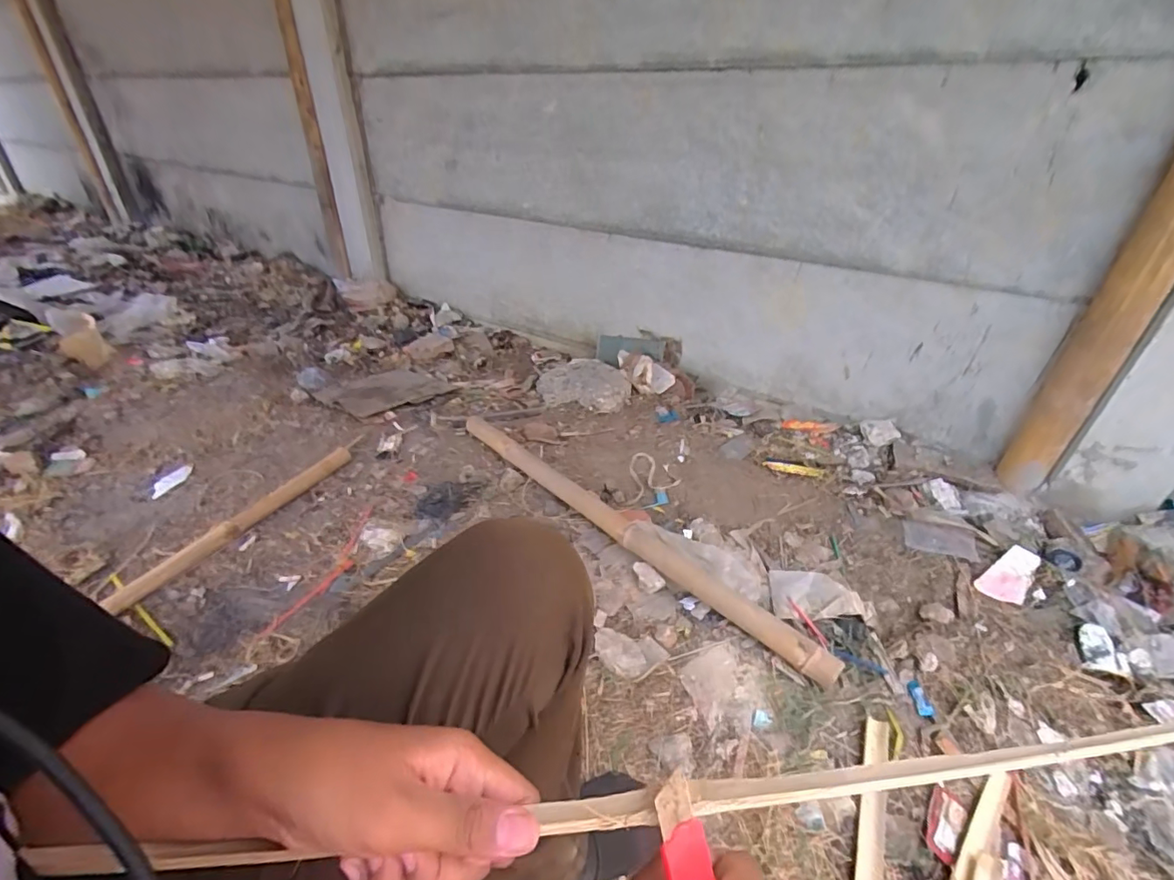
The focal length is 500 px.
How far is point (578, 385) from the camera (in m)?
1.467
